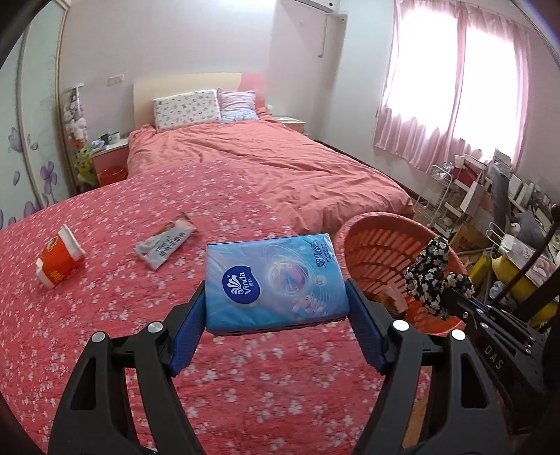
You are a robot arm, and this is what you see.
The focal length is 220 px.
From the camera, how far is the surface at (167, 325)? 7.2cm
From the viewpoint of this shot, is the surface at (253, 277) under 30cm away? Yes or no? Yes
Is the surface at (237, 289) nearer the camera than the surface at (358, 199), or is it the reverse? The surface at (237, 289)
